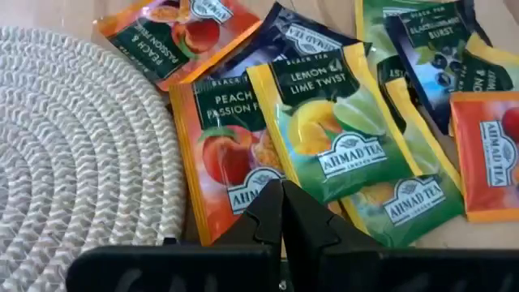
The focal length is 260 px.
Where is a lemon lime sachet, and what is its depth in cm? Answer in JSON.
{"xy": [341, 147], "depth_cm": 12.4}
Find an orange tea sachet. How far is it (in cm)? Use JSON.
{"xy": [485, 110], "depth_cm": 13.8}
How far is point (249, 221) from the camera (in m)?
0.069
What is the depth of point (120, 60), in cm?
14.1
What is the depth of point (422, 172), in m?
0.127
